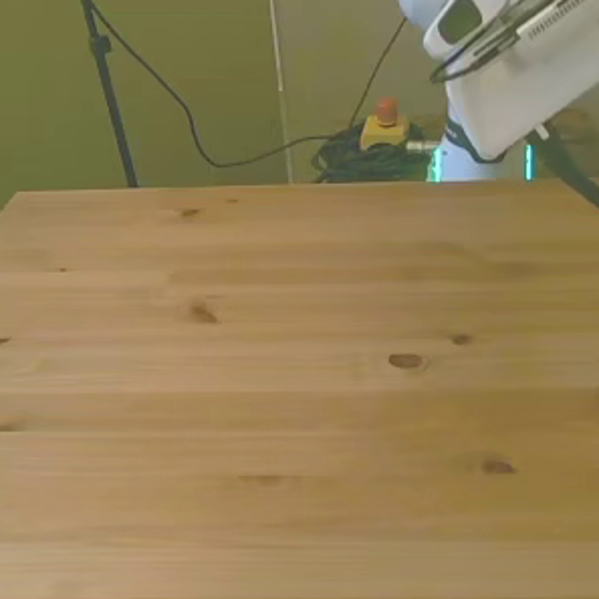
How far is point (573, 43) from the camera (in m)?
0.570
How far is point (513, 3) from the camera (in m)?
0.548
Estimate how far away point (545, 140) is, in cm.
59.2
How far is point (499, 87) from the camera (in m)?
0.580
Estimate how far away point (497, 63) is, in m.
0.579
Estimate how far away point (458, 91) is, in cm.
57.8
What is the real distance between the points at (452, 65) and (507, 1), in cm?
5.7
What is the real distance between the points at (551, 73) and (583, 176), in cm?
8.0
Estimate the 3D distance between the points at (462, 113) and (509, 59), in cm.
5.1
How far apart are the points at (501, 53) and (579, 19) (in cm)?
5.9
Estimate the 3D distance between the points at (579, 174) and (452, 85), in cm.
11.6
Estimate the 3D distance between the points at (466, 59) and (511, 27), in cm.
3.9
